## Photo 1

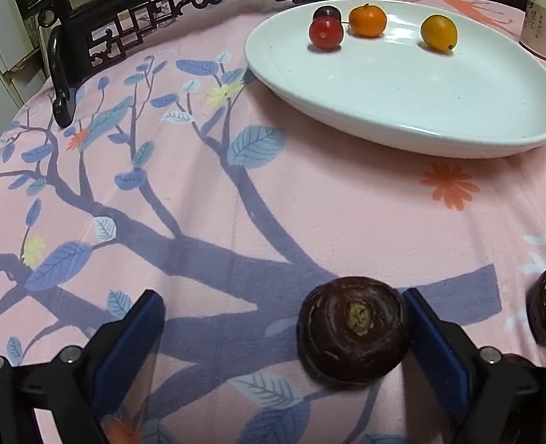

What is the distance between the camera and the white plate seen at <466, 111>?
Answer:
168 millimetres
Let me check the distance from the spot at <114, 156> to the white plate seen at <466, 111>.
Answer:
247 millimetres
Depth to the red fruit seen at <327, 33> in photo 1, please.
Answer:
213 millimetres
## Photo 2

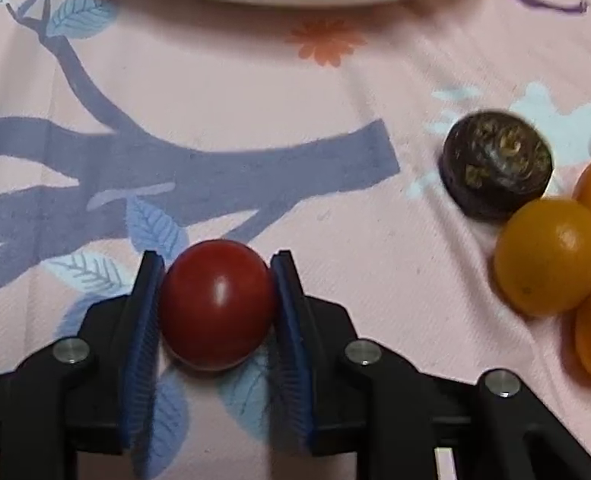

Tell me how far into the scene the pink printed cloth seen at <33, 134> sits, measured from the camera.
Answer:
148 millimetres
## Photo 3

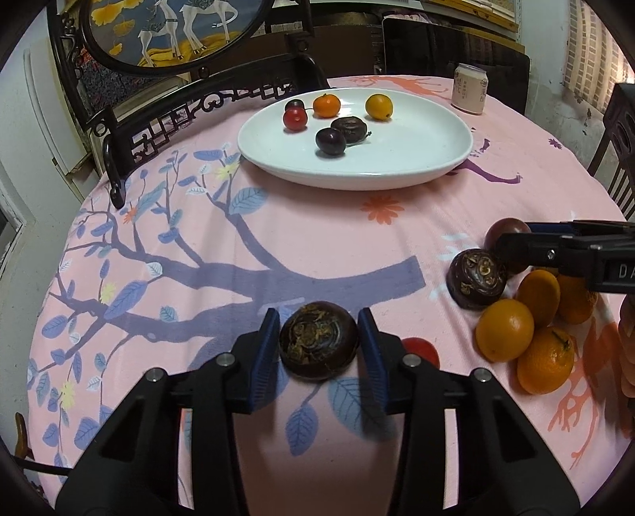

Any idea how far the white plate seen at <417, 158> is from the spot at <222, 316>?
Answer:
221 millimetres
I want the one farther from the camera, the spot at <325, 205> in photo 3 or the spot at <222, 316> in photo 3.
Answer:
the spot at <325, 205> in photo 3
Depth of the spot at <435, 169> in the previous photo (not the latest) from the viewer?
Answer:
160 millimetres
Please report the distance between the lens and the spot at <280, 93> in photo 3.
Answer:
364 millimetres
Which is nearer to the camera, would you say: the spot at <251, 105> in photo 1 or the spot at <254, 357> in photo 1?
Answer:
the spot at <254, 357> in photo 1
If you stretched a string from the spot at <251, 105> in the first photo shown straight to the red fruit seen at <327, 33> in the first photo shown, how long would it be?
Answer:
99 millimetres
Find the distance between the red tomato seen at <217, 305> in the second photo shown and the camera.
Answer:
104 millimetres
